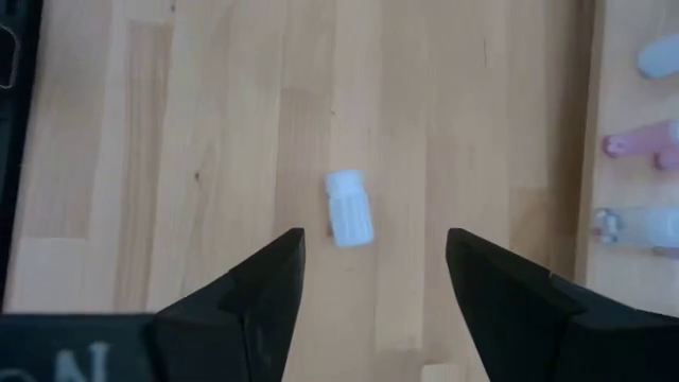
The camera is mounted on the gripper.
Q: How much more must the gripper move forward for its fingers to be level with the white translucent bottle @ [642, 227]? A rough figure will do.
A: Roughly 16 cm.
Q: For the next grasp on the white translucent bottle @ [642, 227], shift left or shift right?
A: I'm going with right.
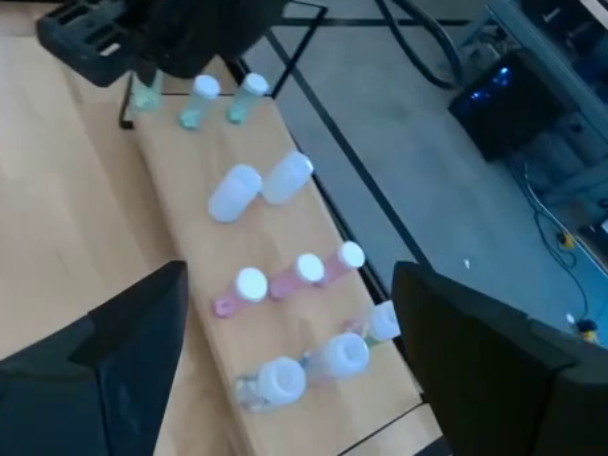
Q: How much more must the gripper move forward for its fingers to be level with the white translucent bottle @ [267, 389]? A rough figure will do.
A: Roughly 16 cm.
